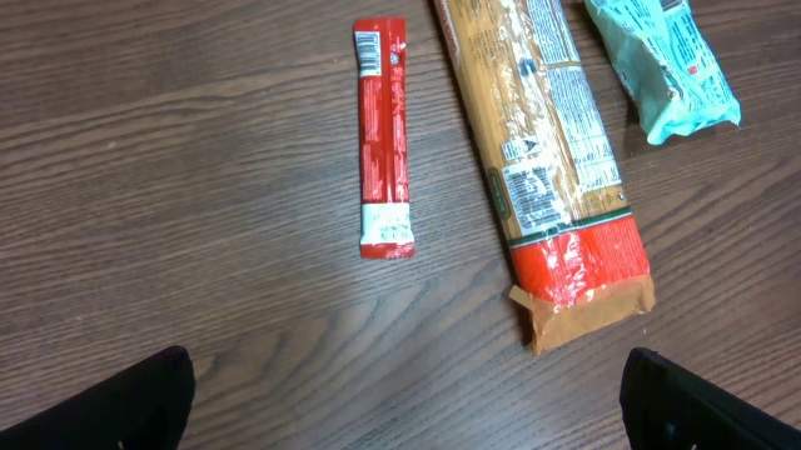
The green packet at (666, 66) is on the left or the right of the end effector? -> right
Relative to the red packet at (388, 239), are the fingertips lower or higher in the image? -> lower
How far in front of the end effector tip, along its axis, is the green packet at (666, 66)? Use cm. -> 21.4 cm
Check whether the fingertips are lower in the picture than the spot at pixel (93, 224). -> yes
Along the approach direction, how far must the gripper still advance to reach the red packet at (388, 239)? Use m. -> 0.150 m
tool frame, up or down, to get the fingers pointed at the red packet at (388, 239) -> down
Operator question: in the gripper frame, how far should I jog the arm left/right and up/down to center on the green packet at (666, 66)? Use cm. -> right: 17.4 cm / up: 5.0 cm
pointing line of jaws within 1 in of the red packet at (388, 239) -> no
